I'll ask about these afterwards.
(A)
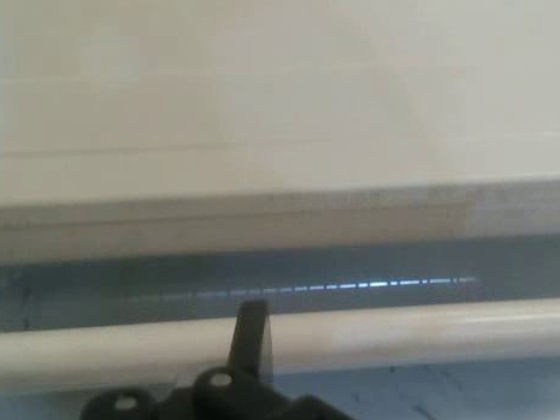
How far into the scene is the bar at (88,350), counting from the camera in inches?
9.8 inches
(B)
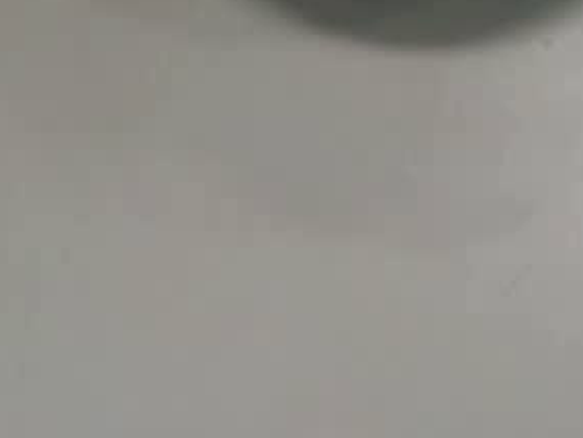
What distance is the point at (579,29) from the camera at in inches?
13.7 inches
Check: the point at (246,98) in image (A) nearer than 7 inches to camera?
no
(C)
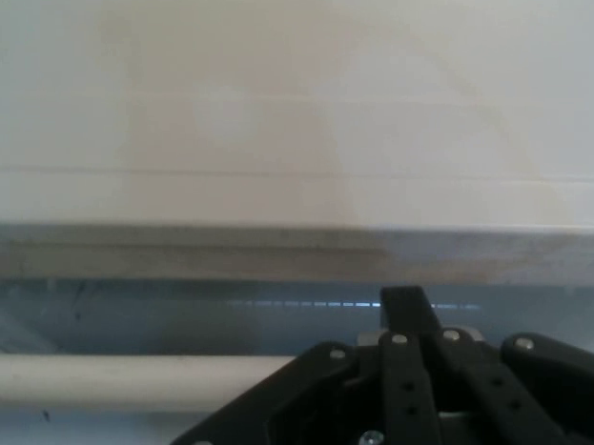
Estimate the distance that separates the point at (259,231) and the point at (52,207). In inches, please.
2.8 inches
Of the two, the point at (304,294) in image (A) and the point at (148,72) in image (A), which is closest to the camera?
the point at (148,72) in image (A)
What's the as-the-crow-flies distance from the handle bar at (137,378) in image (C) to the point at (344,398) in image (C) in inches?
3.1 inches
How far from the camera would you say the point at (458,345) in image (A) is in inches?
10.1 inches
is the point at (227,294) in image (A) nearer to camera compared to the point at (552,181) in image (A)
no
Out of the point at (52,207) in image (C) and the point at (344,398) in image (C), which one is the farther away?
the point at (52,207) in image (C)
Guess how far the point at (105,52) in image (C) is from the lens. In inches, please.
8.7 inches
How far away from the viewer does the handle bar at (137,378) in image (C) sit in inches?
7.0 inches
